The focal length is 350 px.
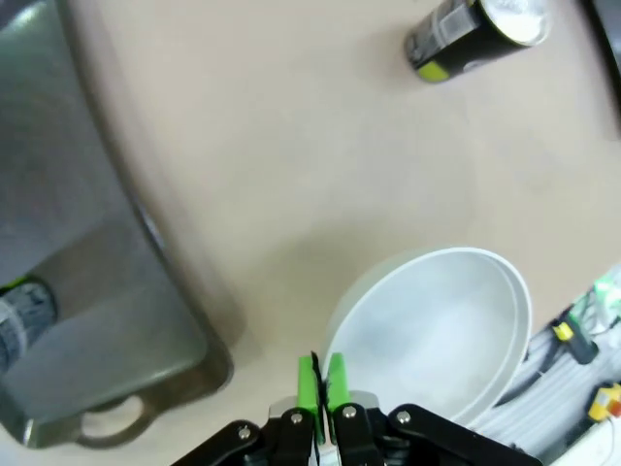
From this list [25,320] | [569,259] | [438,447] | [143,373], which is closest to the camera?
[438,447]

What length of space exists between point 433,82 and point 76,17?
0.292m

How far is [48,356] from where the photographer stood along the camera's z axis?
23.4cm

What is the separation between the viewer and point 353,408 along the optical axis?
9.4cm

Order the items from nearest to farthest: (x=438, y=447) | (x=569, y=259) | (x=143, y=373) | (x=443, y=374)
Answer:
(x=438, y=447), (x=443, y=374), (x=143, y=373), (x=569, y=259)

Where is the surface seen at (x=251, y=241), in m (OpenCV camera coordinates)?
(-0.038, 0.001, 0.256)

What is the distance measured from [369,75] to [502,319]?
0.202m

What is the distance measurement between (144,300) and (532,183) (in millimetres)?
383

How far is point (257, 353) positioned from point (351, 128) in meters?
0.193

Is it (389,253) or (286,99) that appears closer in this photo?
(286,99)

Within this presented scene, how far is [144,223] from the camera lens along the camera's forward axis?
230 millimetres

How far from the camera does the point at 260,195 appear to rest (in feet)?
0.824

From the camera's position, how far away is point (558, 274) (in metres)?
0.341

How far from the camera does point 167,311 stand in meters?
0.246

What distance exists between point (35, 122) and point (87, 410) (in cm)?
24.7

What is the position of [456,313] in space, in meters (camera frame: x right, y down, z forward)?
(0.077, 0.037, 0.163)

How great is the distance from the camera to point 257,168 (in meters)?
0.247

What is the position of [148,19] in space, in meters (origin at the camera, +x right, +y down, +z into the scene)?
(-0.113, -0.161, 0.204)

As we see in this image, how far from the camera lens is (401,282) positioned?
0.156 metres

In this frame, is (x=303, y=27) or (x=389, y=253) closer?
(x=303, y=27)

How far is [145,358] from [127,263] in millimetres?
80

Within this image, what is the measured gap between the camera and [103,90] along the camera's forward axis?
20.7cm

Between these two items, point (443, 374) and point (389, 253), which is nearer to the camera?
point (443, 374)
